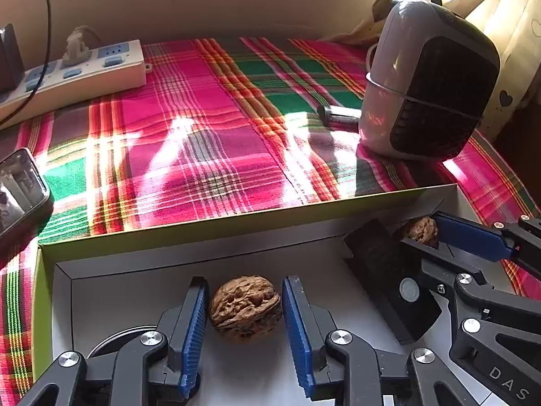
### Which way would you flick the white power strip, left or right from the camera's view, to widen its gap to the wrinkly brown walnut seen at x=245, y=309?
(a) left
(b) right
a

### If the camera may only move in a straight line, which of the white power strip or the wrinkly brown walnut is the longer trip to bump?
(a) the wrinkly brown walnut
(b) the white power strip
b

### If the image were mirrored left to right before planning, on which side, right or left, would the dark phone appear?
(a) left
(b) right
b

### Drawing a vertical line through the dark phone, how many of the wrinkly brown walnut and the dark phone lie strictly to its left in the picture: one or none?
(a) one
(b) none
b

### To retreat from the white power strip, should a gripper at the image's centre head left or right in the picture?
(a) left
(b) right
b

